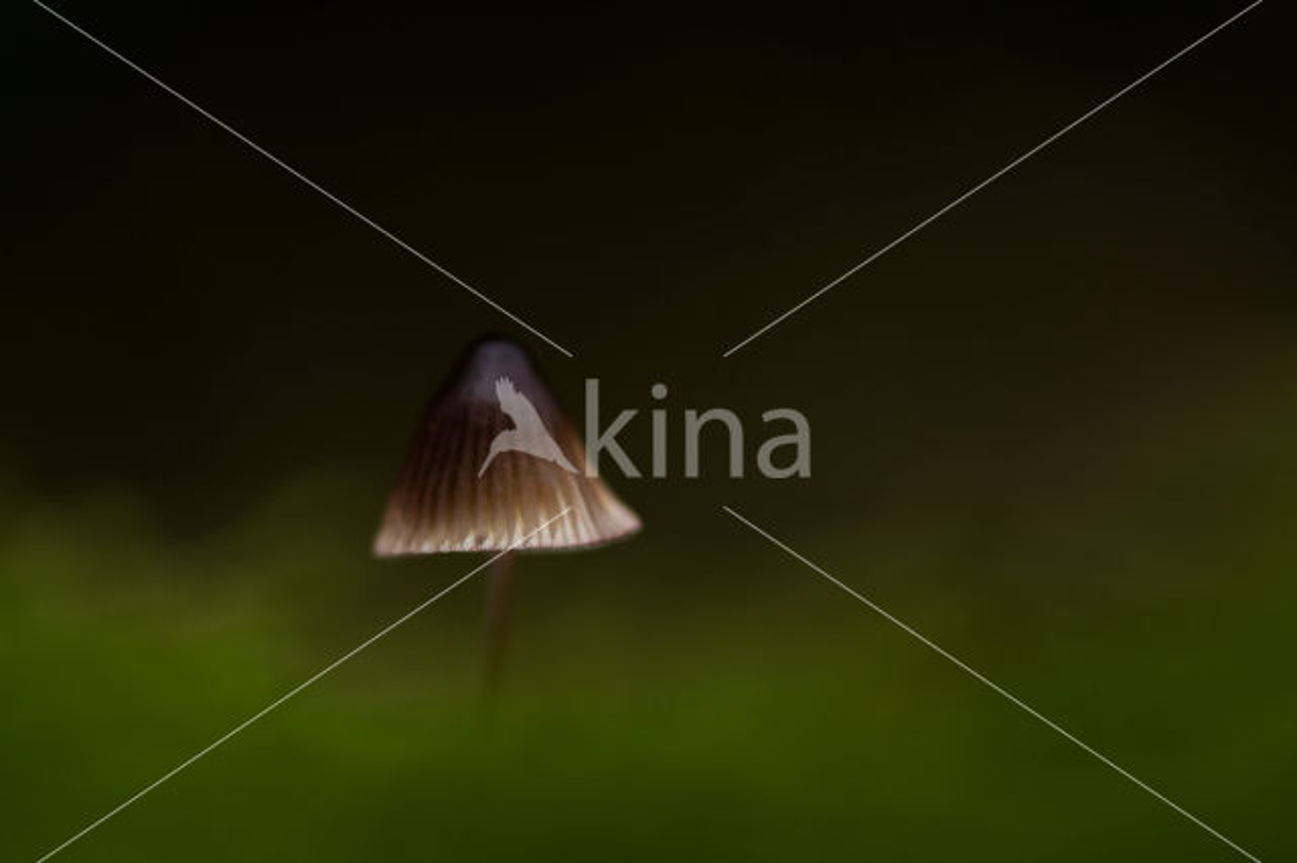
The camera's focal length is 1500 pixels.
the mushroom camera distance	7.1cm.
the mushroom stem @ 497,616 observed depth	6.6cm.
farther object (the spot at pixel 408,369 | the spot at pixel 88,675)	The spot at pixel 408,369.
camera depth of the spot at pixel 1030,521	6.5cm.
